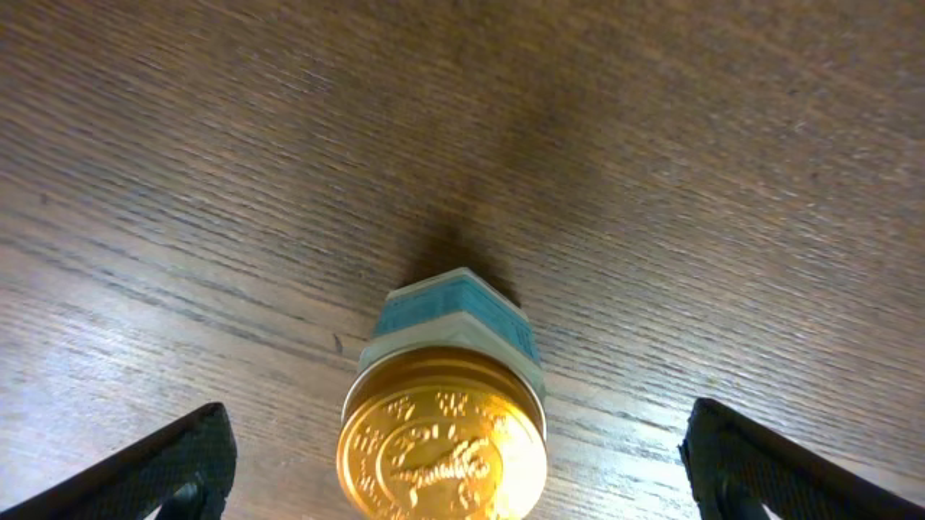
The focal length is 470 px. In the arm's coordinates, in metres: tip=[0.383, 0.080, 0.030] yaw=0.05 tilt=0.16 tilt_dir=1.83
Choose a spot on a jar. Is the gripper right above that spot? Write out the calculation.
Jar: pixel (442, 432)
Where the gripper would land: (459, 426)
Gap right in the image: about -0.002 m
Gap up in the image: about 0.007 m
Image right, in the arm's axes = (cos(yaw), sin(yaw)) = (cos(0.05), sin(0.05)) = (0.999, 0.050)
Image up, in the arm's axes = (-sin(yaw), cos(yaw)) = (-0.050, 0.999)
Move = gap right * image right + gap up * image up = -0.002 * (0.999, 0.050) + 0.007 * (-0.050, 0.999) = (-0.002, 0.007) m
Target = tip + move = (0.383, 0.080) + (-0.002, 0.007) = (0.381, 0.087) m
Distance to move = sqrt((-0.002)^2 + 0.007^2) = 0.007 m
Lined up (within 0.02 m)? 0.007 < 0.02, so yes
